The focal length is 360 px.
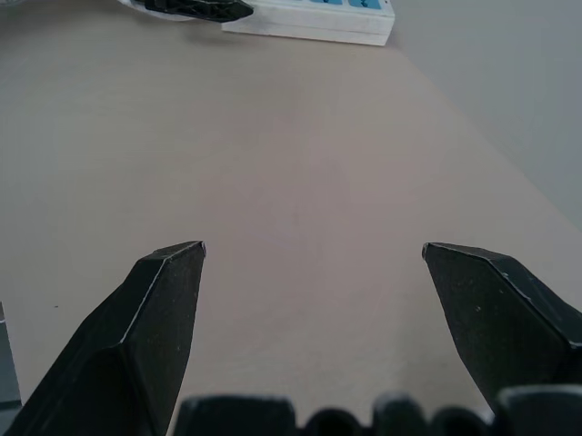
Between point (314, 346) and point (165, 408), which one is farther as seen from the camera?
point (314, 346)

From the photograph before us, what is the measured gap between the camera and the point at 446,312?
0.093m

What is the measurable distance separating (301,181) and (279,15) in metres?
0.190

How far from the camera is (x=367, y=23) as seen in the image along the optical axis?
38.1cm

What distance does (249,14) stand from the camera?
338 millimetres

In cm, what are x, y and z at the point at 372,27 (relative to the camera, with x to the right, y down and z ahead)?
(9.4, -20.8, 38.8)

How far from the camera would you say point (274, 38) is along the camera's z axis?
382 mm

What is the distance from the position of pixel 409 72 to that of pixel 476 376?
39.5cm

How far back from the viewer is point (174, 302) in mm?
78

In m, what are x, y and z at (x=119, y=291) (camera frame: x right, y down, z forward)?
(-0.031, 0.014, 0.067)

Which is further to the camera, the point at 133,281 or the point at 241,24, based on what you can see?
the point at 241,24

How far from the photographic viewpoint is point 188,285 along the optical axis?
9.0 centimetres

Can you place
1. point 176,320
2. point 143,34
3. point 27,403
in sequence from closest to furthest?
point 27,403 → point 176,320 → point 143,34

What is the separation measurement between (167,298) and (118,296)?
1.1 cm

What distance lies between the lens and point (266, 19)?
0.358 metres

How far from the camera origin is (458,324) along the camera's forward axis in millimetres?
86

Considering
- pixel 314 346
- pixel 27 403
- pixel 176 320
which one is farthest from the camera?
pixel 314 346

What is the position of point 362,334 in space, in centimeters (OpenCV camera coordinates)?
(4.6, 7.0, 21.5)

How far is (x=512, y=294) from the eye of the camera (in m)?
0.067

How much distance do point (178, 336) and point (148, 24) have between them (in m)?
0.369

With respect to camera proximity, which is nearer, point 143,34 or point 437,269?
point 437,269

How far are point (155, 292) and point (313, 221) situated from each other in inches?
7.90

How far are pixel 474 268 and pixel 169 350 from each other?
6.8 centimetres
